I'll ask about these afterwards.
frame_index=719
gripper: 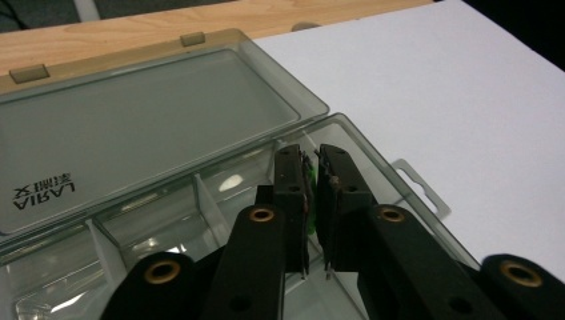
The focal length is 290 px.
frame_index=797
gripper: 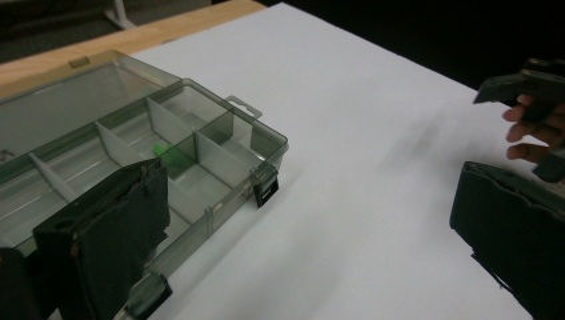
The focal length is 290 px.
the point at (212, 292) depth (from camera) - 0.201 metres
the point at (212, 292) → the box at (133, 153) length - 0.119 metres
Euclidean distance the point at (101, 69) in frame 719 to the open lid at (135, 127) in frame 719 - 0.062 metres
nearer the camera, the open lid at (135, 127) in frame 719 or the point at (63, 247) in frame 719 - the point at (63, 247) in frame 719
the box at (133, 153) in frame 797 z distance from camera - 0.221 metres
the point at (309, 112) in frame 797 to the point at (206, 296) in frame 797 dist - 0.232 metres
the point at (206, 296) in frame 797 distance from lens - 0.199 metres
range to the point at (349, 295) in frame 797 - 0.216 metres
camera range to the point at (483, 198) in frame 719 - 0.217 metres
